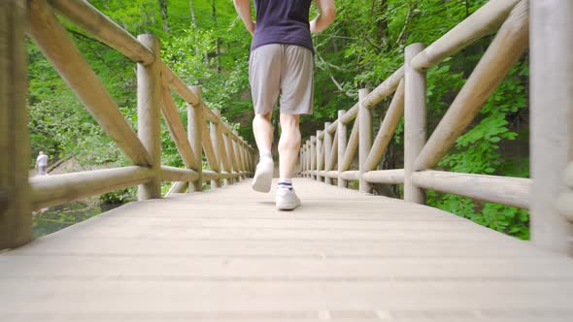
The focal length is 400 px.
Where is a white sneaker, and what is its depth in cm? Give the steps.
Position in the image: (263, 175)
Opposite edges: (259, 191), (268, 156)
Size in pixels = sqrt((268 - 259)^2 + (191 - 156)^2) = 36 px
Physical size ≈ 23.6 cm
Depth = focal length * physical size / size in pixels = 400 * 23.6 / 36 = 262.2 cm
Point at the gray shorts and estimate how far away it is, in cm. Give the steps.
Position in the image: (282, 79)
Opposite edges: (270, 44), (294, 113)
Size in pixels = sqrt((294 - 270)^2 + (113 - 44)^2) = 73 px
Physical size ≈ 48.8 cm
Depth = focal length * physical size / size in pixels = 400 * 48.8 / 73 = 267.4 cm
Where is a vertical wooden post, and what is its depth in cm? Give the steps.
Position in the image: (151, 115)
Opposite edges: (147, 34), (152, 197)
Size in pixels = sqrt((152 - 147)^2 + (197 - 34)^2) = 163 px
Physical size ≈ 120.0 cm
Depth = focal length * physical size / size in pixels = 400 * 120.0 / 163 = 294.5 cm
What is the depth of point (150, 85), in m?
2.958
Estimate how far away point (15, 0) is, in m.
1.543
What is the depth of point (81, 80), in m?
1.967
